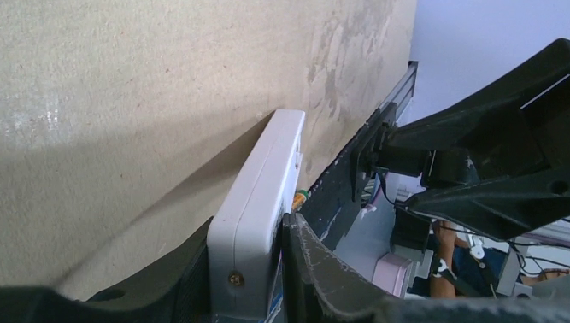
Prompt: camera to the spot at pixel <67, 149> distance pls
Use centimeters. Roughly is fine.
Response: 12 cm

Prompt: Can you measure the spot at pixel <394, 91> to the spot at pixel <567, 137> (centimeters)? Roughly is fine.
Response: 38 cm

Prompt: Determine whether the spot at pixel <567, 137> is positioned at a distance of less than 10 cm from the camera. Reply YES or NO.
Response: NO

